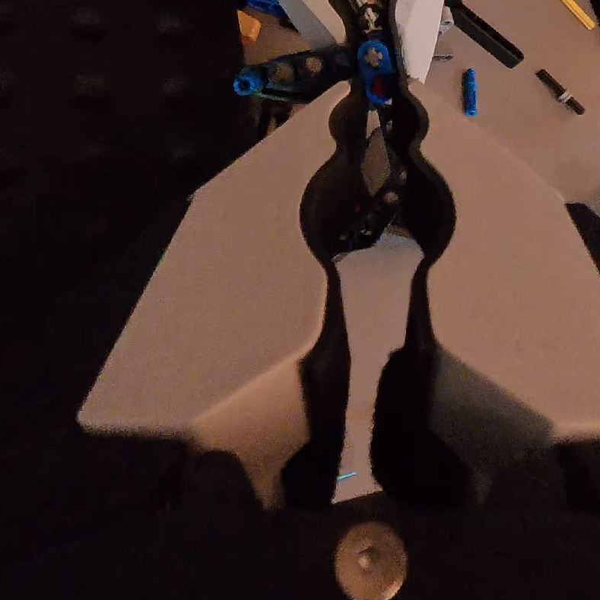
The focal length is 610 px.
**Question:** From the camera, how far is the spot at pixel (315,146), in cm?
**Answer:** 10.3 cm.

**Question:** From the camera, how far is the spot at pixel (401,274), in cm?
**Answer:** 22.8 cm.

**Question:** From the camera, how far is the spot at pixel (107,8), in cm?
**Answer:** 17.6 cm.

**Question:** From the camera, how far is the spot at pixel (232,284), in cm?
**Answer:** 8.4 cm.

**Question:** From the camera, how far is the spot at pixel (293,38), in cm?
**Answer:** 22.9 cm.

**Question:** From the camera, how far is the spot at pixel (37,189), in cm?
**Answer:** 16.2 cm.

